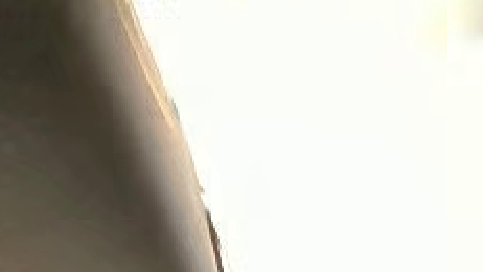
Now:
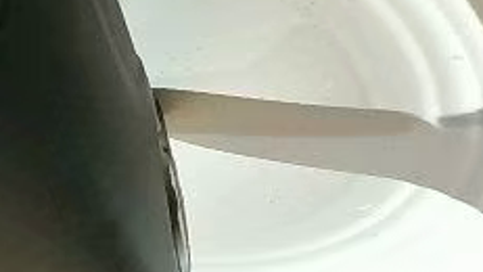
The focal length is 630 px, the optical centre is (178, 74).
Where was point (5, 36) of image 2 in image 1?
on the gripper
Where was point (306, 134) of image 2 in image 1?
out of view
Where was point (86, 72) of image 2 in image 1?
on the gripper
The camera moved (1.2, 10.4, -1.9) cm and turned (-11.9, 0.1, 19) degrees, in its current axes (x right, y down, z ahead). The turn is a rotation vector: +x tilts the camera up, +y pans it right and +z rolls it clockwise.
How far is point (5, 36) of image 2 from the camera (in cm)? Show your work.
Match in image 1: it moves with the camera, so can't triangulate
Depth ≈ 6.3 cm
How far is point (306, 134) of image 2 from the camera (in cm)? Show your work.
Match in image 1: out of view, so can't triangulate
Depth ≈ 15.4 cm
